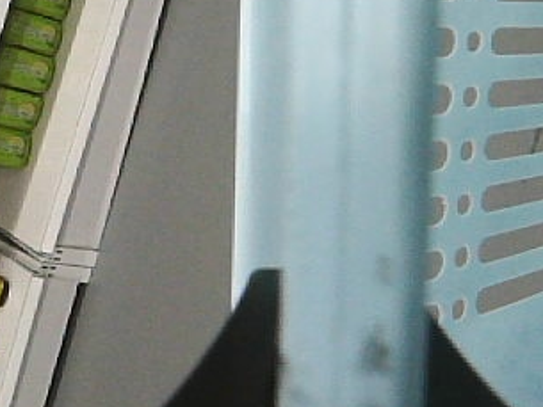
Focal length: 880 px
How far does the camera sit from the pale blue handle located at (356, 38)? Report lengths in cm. Close to 8.3 centimeters.
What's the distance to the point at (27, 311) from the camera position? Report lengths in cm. 219.9 centimeters from the camera.
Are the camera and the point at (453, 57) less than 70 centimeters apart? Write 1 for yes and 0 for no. 1
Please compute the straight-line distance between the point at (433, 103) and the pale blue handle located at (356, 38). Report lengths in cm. roughly 1.0 centimeters
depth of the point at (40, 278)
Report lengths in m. It's roughly 2.188 meters from the lens.
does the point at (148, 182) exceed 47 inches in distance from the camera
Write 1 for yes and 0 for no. 1
